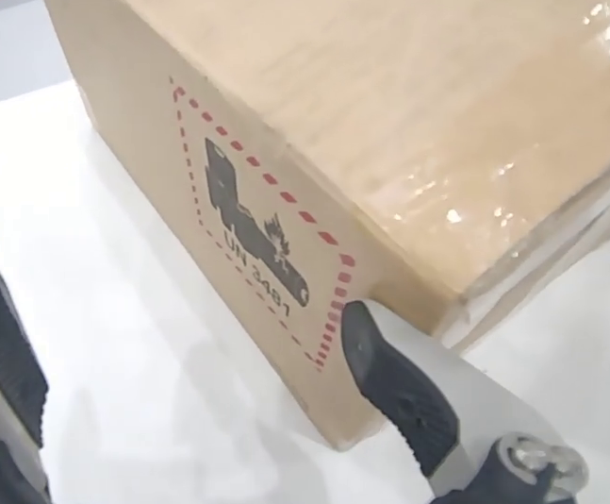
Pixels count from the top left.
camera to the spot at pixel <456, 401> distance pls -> The camera is separated from the spot at pixel <456, 401> by 3.6 inches.
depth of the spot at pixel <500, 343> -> The spot at pixel <500, 343> sits 10.5 inches from the camera.
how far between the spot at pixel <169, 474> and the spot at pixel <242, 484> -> A straight line from the spot at pixel <169, 474> to the spot at pixel <242, 484> would be 1.4 inches long.
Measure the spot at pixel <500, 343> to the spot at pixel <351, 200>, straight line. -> The spot at pixel <500, 343> and the spot at pixel <351, 200> are 7.7 inches apart.
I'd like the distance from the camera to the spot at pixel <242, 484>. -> Seen from the camera, the spot at pixel <242, 484> lies at a depth of 8.4 inches.
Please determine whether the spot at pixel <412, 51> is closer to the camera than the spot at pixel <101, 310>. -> Yes
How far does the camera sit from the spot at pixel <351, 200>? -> As far as I can tell, the spot at pixel <351, 200> is 4.2 inches from the camera.
